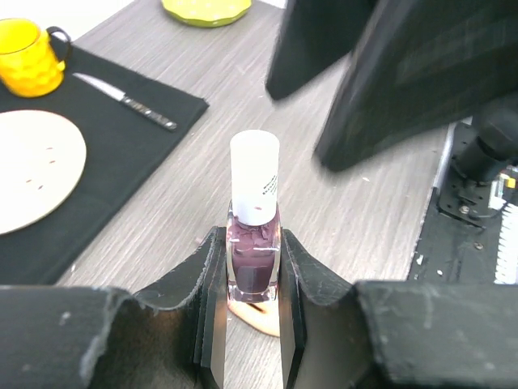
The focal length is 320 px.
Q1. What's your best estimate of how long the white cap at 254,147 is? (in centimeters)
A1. 3.3 cm

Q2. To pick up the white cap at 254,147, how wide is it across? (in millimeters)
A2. 15 mm

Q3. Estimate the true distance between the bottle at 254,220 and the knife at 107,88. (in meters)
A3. 0.529 m

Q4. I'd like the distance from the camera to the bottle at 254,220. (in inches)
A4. 4.4 in

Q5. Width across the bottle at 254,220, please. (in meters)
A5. 0.019 m

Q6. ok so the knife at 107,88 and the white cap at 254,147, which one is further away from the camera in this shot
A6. the knife

